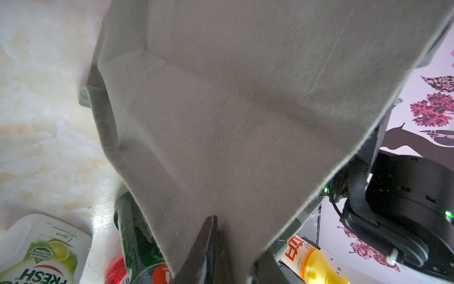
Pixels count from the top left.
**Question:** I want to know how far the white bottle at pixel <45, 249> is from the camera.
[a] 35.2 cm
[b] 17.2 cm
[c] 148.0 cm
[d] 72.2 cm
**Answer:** b

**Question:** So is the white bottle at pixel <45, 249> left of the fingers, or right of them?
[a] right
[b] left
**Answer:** b

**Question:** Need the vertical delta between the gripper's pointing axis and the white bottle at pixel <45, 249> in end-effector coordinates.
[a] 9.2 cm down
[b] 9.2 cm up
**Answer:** a

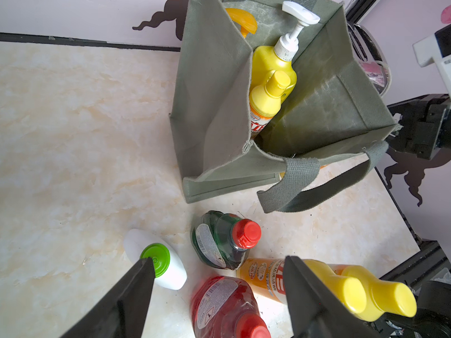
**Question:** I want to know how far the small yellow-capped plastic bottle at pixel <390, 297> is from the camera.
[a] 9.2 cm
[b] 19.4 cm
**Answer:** b

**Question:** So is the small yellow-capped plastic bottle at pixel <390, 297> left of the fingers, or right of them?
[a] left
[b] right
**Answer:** b

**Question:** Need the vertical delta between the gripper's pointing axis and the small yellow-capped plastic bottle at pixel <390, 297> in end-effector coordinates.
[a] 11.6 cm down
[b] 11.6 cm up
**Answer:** a

